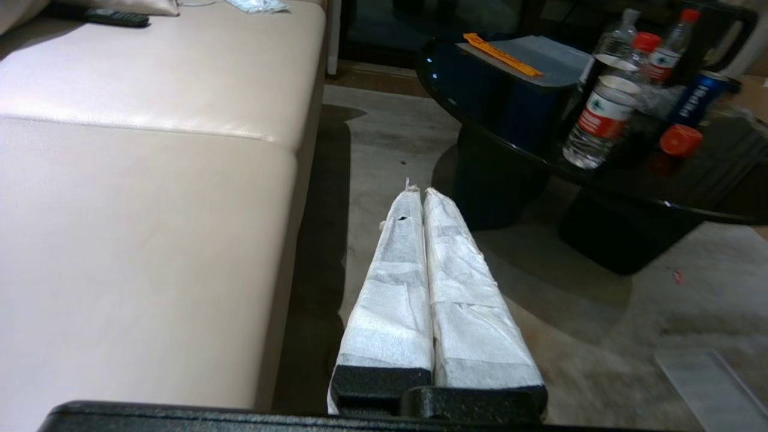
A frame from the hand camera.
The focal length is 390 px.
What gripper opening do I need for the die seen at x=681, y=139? It measures about 6.4 centimetres.
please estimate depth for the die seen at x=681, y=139 Its depth is about 74.5 centimetres.
